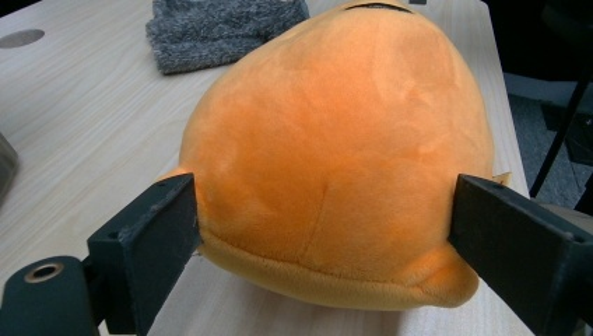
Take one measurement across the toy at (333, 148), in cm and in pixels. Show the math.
Physical size ≈ 10.0 cm
Edge pixels: (187, 128), (493, 171)
Size in pixels = √((493 − 187)² + (171 − 128)²) = 309 px
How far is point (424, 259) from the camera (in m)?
0.083
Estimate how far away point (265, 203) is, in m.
0.085
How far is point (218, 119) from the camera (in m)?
0.090
